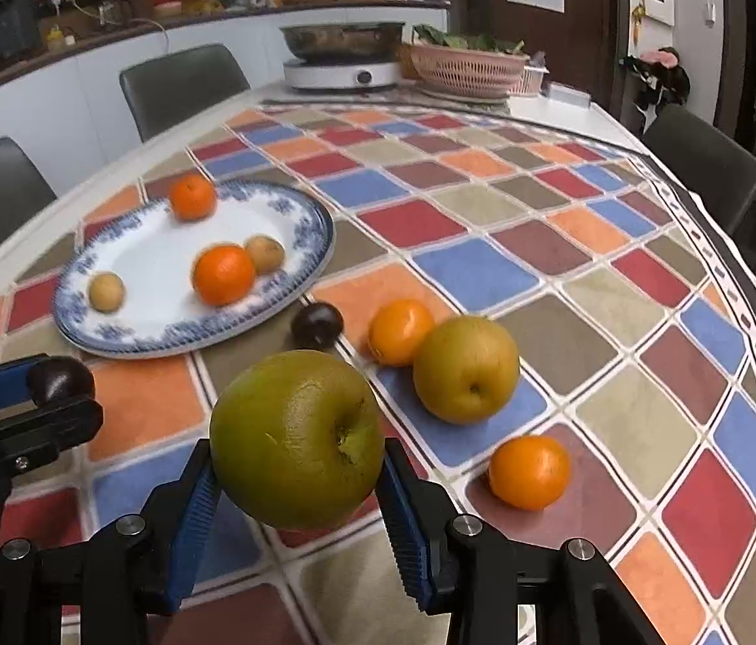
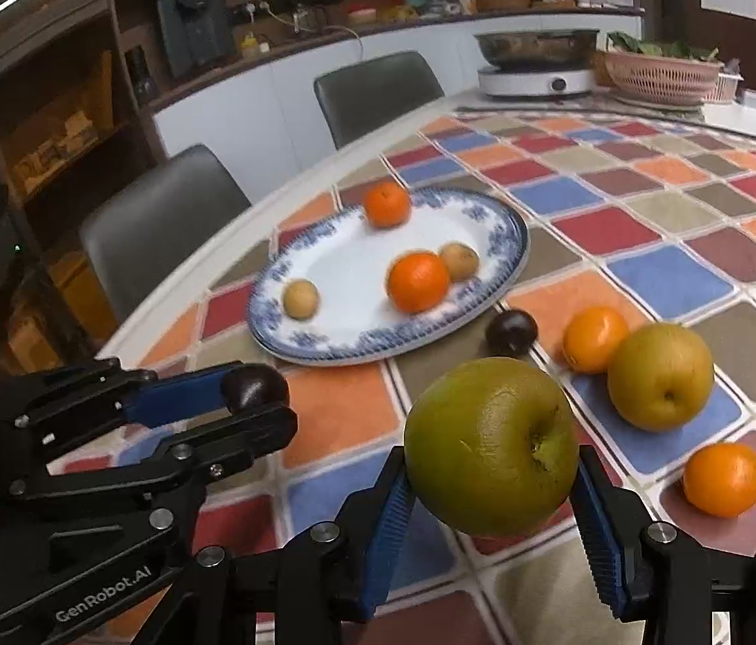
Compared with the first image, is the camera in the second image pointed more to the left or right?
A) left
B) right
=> A
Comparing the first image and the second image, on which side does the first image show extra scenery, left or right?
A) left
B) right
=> B
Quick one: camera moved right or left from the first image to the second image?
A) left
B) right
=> A
